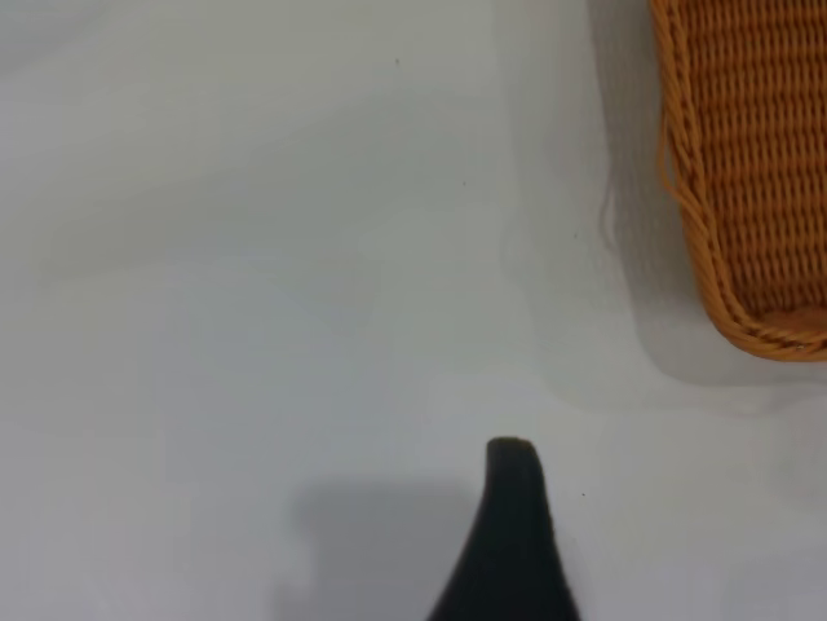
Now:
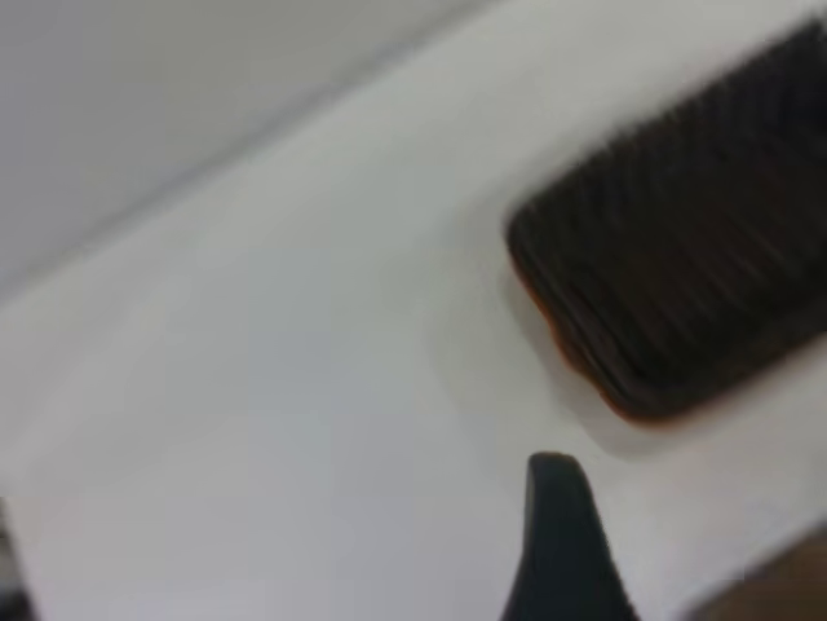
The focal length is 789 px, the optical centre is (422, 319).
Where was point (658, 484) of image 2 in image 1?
[746, 524]
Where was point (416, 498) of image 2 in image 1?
[418, 425]
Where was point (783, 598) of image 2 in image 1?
out of view
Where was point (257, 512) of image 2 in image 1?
[196, 365]
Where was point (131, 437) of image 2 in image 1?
[51, 199]
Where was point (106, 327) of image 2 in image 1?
[64, 35]
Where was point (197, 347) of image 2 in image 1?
[182, 109]
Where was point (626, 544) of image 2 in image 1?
[677, 585]
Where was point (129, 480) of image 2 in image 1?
[31, 256]
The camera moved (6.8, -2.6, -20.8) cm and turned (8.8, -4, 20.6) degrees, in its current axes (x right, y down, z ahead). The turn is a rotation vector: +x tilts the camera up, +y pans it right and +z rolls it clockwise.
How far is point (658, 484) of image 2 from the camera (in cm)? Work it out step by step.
In image 1: (746, 524)
Lens distortion: small
Corrected for the turn = (746, 524) rotated by (-8.8, 4, -20.6) degrees = (906, 516)
Parallax in x = 906 - 658 = 248 px
Pixels from centre = 906 - 422 = 484 px
Depth = (focal length × move right - pixels from centre × move ahead) / parallax = (789 × 6.8 - 484 × (-20.8)) / 248 = (5365.2 - (-10067.2)) / 248 = 15432.4 / 248 = 62.2 cm
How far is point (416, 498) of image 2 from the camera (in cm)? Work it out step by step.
In image 1: (418, 425)
Lens distortion: small
Corrected for the turn = (418, 425) rotated by (-8.8, 4, -20.6) degrees = (534, 534)
Parallax in x = 534 - 416 = 118 px
Pixels from centre = 534 - 422 = 112 px
Depth = (focal length × move right - pixels from centre × move ahead) / parallax = (789 × 6.8 - 112 × (-20.8)) / 118 = (5365.2 - (-2329.6)) / 118 = 7694.8 / 118 = 65.2 cm
